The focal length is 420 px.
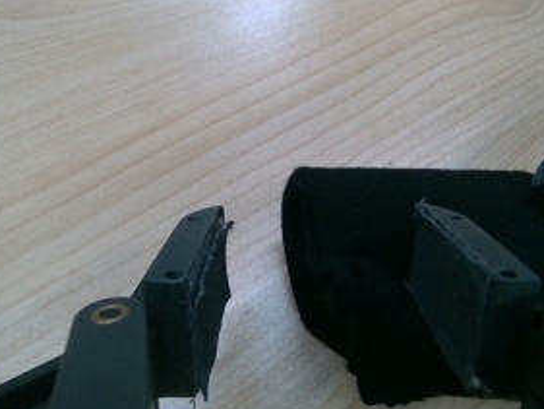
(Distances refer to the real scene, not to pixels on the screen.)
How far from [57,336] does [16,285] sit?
2.3cm

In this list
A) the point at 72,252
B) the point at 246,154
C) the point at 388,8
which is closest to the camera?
the point at 72,252

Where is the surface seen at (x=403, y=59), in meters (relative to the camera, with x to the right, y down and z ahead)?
(0.061, -0.067, 0.195)

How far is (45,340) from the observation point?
128mm

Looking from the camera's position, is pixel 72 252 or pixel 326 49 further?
pixel 326 49

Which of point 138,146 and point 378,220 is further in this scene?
point 138,146

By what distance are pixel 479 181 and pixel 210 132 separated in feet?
0.330

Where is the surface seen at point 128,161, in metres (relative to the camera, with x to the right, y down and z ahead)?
(-0.055, -0.016, 0.162)

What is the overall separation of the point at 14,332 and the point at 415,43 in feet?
0.662

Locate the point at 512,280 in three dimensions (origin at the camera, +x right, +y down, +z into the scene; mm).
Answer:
(37, 12, 65)

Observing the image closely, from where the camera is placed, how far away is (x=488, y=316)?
68 millimetres

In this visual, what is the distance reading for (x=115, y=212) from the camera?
0.151 m

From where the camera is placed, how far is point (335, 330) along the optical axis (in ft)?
0.406

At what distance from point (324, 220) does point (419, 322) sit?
0.106 ft

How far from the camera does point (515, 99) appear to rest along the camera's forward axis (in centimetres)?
18.4

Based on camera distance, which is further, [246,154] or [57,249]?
[246,154]

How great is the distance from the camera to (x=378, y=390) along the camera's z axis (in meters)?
0.118

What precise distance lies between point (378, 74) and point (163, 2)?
11.2 centimetres

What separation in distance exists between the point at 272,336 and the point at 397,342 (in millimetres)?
48

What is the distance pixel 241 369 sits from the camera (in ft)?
0.410

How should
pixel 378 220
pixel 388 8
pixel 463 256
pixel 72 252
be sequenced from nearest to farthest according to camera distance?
pixel 463 256, pixel 378 220, pixel 72 252, pixel 388 8

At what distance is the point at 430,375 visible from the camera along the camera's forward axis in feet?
0.310

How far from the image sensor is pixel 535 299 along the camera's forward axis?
0.212ft
